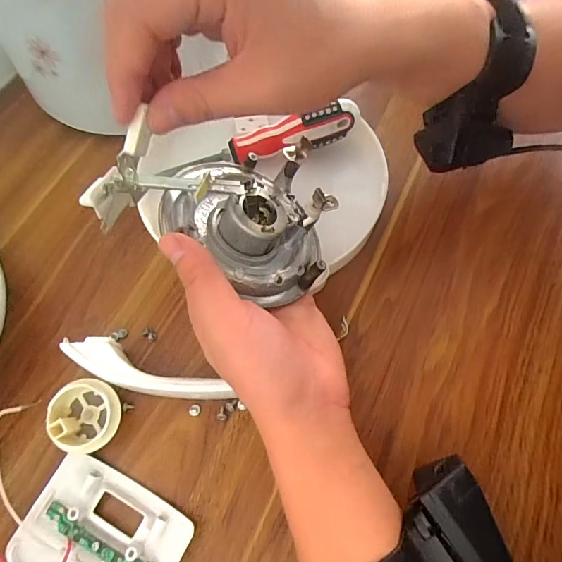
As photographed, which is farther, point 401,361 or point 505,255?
point 505,255

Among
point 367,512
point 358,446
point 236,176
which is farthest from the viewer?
point 236,176

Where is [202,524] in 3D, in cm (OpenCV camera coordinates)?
(-5.0, 15.5, 26.7)

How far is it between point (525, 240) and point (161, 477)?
1.088ft

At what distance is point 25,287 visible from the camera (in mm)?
341

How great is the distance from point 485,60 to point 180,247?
208 mm

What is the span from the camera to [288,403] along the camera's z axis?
0.687ft

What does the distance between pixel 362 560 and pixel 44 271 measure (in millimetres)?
310

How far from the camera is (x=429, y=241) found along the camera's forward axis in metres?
0.348

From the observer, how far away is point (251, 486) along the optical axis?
0.911 ft

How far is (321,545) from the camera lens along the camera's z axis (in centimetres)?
19.7

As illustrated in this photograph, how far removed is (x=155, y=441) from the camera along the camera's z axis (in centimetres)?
29.0

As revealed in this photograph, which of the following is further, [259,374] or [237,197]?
[237,197]

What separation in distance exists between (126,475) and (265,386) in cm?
14.4

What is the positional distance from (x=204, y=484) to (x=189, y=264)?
154mm

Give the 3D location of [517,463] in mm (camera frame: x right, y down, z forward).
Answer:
(156, 120, 276)

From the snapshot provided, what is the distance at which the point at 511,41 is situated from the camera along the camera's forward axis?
24.5 centimetres

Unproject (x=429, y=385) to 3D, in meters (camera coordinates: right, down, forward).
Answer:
(0.105, 0.074, 0.298)

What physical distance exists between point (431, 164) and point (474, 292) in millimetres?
113

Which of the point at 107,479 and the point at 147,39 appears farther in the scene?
the point at 107,479

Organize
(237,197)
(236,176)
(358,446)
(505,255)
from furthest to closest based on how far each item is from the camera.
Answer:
(505,255) > (236,176) > (237,197) > (358,446)

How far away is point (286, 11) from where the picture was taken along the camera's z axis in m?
0.181

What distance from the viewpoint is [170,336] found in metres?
0.324
